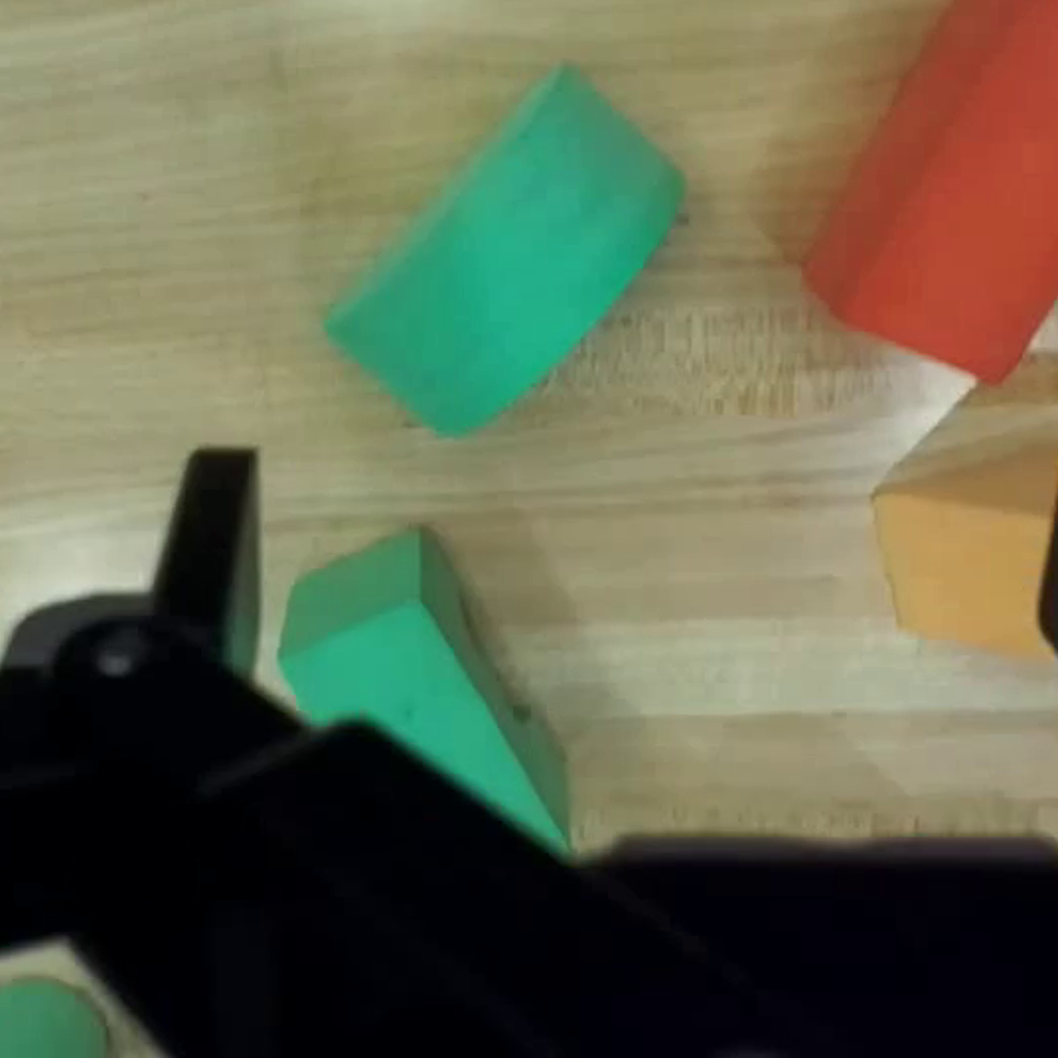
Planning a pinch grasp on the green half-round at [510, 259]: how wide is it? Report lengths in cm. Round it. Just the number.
4
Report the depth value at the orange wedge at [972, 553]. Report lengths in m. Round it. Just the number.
0.32
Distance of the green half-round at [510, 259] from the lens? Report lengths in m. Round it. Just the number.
0.28
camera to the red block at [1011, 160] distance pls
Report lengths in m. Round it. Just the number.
0.27
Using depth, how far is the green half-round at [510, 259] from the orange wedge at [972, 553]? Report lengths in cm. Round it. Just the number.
13
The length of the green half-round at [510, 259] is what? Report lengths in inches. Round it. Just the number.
3
